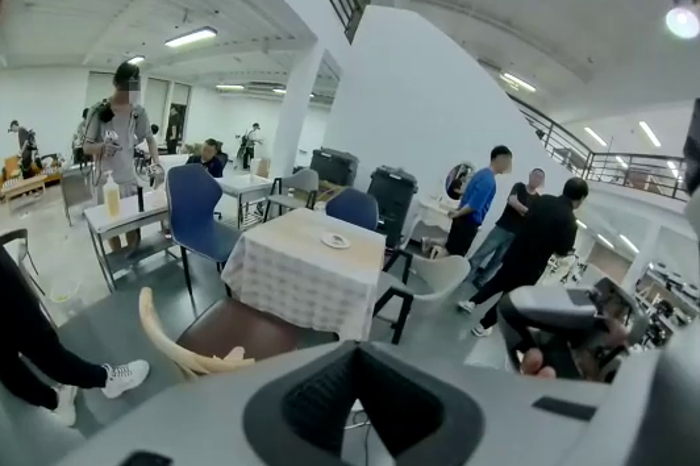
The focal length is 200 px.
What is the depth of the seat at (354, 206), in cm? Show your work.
Physical size ≈ 39.6 cm
Endpoints: (332, 199), (378, 215)
Size in the image = sqrt((378 - 332)^2 + (215 - 199)^2) = 49 px
Depth = focal length * physical size / size in the image = 200 * 39.6 / 49 = 161.6 cm
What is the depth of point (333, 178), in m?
2.427
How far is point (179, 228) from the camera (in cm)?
92.4
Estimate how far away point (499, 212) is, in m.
2.719
